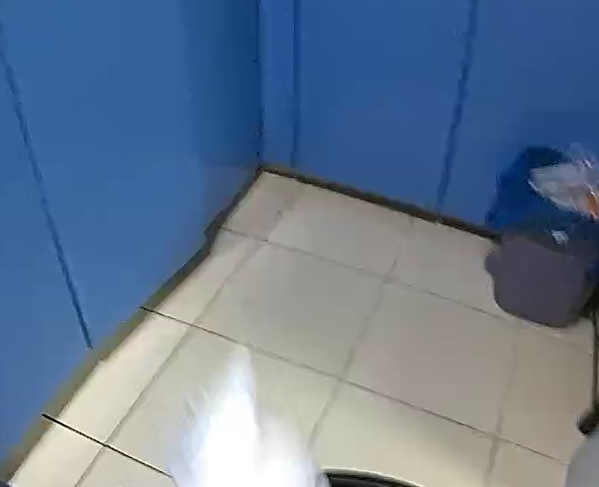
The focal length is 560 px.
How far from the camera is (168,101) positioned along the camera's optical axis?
94.5 centimetres

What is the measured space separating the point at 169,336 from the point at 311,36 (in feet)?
2.343

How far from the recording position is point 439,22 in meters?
1.064

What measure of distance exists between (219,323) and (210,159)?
341mm

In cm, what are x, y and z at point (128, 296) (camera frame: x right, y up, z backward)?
(-30.8, -9.1, -98.2)

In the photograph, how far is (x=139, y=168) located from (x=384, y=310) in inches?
21.32

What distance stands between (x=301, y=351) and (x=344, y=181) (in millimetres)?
535

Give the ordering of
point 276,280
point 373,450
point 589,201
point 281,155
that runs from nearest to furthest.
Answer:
point 373,450 → point 589,201 → point 276,280 → point 281,155

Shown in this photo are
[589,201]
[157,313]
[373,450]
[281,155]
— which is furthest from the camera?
[281,155]

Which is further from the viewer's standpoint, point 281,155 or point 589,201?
point 281,155

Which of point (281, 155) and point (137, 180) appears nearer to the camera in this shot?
point (137, 180)

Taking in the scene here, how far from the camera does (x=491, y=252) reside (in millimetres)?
1288

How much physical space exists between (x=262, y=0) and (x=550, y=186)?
712 millimetres

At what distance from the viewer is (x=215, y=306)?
1.091m

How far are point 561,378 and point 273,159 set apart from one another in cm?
85.8

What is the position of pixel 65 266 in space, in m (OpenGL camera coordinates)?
(-0.351, -0.026, -0.801)

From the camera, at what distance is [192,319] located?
1061mm

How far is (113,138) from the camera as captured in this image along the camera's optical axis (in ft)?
2.716

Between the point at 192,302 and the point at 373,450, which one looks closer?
the point at 373,450

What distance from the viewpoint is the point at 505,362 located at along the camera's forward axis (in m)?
1.025

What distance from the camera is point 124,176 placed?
0.881 m

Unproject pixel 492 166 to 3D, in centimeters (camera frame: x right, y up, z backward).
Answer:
(42.8, 18.5, -120.1)

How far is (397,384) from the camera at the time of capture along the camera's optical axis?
963mm
